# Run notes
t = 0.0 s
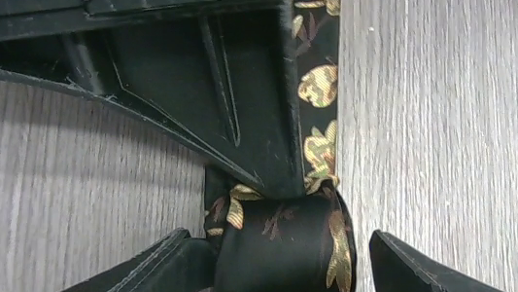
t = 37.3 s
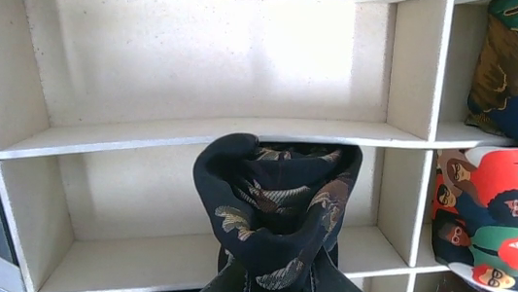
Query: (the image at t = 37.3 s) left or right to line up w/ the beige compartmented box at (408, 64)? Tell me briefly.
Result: Right.
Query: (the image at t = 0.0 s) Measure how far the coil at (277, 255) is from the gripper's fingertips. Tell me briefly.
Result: I estimate 0.6 inches.
